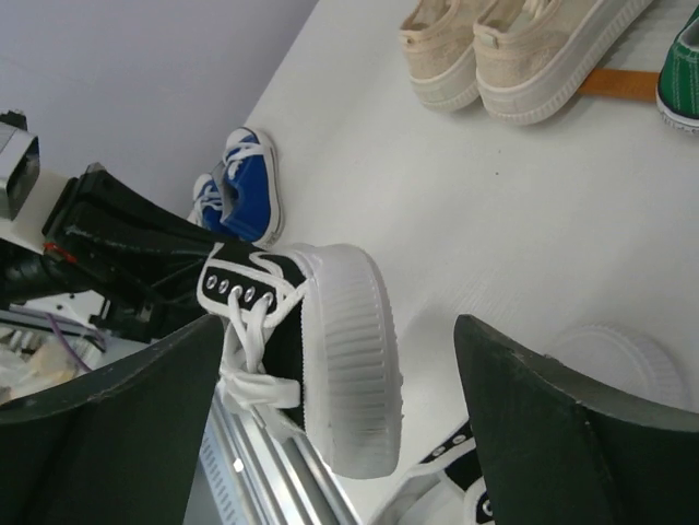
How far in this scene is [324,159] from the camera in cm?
60.7

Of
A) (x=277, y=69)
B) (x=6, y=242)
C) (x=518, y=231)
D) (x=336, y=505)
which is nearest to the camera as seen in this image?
(x=6, y=242)

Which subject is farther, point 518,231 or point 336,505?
point 336,505

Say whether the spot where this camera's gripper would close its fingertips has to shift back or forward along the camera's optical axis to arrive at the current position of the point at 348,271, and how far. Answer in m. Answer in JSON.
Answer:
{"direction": "forward", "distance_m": 0.041}

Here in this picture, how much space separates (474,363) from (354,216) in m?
0.414

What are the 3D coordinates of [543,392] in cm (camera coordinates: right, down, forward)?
(3.8, 2.5, 8.4)

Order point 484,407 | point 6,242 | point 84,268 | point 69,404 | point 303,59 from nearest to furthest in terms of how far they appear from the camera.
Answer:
point 69,404 < point 484,407 < point 84,268 < point 6,242 < point 303,59

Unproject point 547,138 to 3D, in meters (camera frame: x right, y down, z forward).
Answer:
(0.181, -0.117, 0.388)

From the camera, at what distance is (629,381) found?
0.847 ft

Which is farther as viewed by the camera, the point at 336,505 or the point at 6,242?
the point at 336,505

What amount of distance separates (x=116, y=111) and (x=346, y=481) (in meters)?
0.721

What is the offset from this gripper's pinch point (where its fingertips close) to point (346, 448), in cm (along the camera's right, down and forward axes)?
(0.3, 5.6, 2.8)

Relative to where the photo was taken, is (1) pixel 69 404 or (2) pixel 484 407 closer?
(1) pixel 69 404

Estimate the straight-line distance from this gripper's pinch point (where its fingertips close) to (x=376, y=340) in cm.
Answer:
3.1

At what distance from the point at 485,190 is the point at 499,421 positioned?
341 mm

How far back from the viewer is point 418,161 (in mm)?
485

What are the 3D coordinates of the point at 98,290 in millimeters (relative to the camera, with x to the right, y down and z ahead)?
(-176, 17, 298)

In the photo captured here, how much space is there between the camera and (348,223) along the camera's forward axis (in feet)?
1.745

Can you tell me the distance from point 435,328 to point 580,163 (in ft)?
0.629

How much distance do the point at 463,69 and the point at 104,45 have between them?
2.032 feet

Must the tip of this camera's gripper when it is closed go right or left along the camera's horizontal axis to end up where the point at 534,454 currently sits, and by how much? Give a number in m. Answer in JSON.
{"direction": "right", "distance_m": 0.042}

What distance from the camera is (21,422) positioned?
0.192ft

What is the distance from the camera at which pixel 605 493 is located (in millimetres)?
65

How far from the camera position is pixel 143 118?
0.780 m

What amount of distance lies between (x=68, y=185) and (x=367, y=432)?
25.4 centimetres

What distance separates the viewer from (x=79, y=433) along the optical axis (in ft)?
0.222

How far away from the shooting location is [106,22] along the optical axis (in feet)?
2.246
